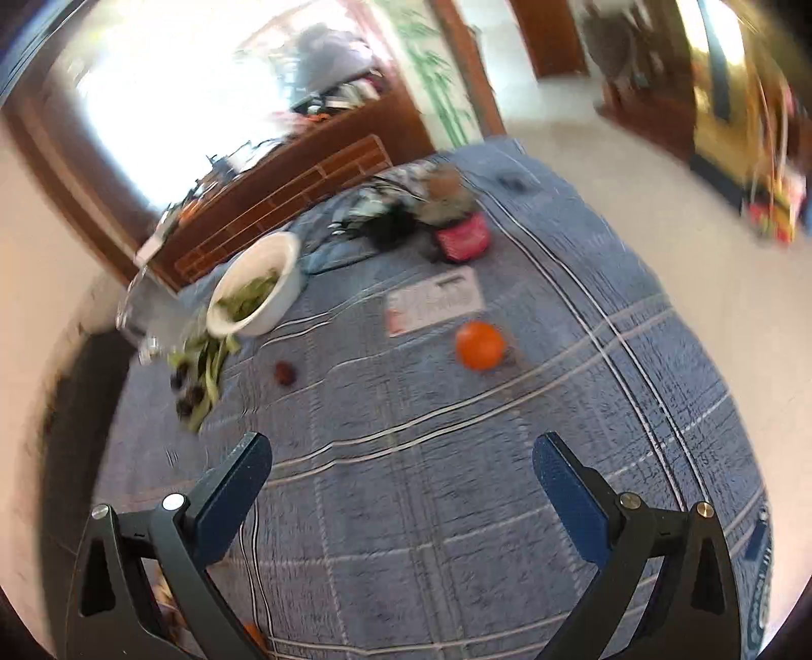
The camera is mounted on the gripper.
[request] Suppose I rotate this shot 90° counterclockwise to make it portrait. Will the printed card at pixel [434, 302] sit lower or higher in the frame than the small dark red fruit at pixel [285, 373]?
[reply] higher
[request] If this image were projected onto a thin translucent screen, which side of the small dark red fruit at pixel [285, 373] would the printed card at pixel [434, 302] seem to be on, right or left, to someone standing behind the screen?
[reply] left
